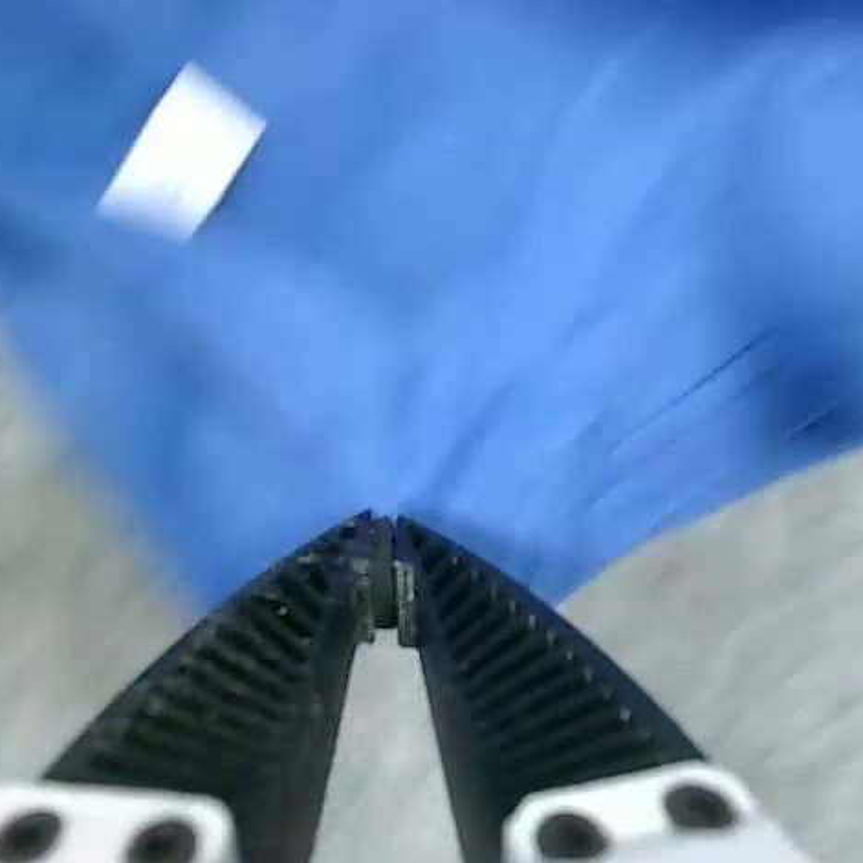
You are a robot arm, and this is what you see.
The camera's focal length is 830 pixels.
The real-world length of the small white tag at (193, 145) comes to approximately 28 mm.
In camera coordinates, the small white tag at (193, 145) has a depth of 148 mm.
